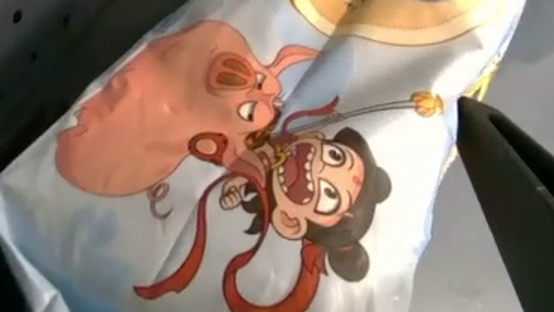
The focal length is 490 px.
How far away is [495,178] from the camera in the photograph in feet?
0.368

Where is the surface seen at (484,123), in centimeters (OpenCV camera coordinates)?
(4.6, -0.7, 11.5)

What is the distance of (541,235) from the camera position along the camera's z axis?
0.099 m

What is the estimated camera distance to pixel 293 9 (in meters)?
0.113

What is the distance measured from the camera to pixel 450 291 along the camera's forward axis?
183 mm

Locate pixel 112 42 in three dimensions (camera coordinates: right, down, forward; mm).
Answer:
(-82, -57, 237)

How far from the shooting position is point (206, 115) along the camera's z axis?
9.8cm

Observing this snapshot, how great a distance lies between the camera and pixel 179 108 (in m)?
0.099

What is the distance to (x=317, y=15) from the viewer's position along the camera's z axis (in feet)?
0.374

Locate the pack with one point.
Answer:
(259, 141)

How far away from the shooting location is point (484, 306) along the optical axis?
0.595ft
